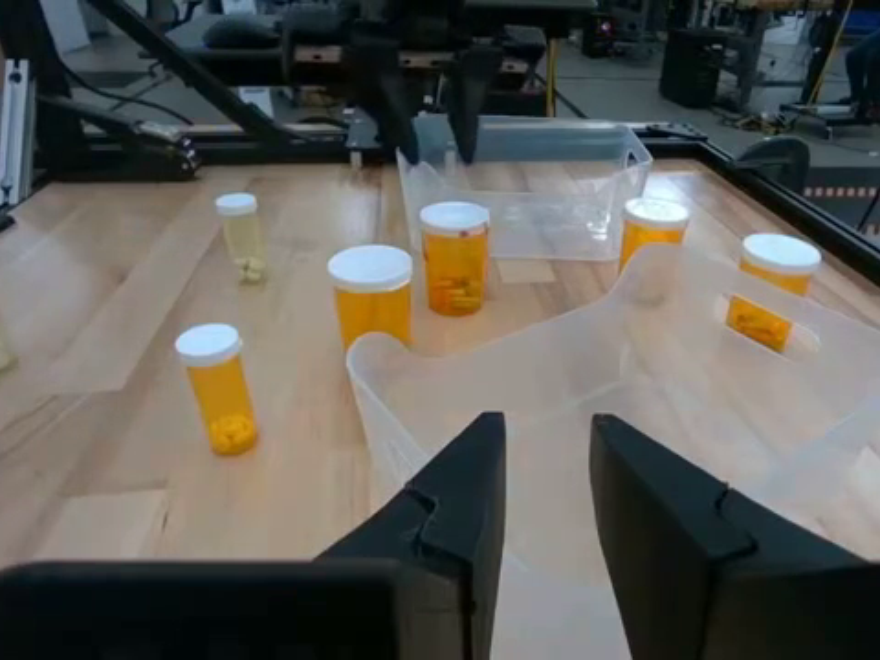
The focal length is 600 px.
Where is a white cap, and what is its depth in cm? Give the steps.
Position in the image: (369, 268)
Endpoints: (329, 269), (411, 269)
Size in pixels = 411 - 329 = 82 px
Real size ≈ 4.4 cm
Distance from the camera = focal length · real size / size in pixels = 600 · 4.4 / 82 = 32.2 cm
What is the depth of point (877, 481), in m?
0.295
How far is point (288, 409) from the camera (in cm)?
32.3
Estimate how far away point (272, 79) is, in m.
1.051
